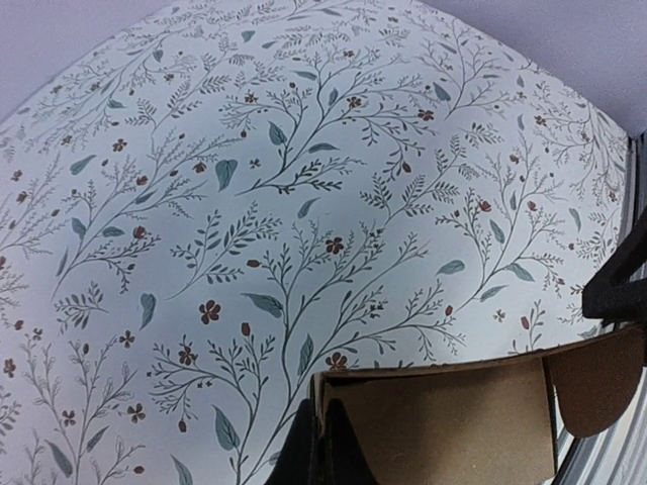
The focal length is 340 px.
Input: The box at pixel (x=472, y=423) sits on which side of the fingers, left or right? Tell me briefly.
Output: Right for the box.
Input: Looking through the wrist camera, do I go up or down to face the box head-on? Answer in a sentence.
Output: It has to go down to point at the box.
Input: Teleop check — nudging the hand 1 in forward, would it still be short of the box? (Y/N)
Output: N
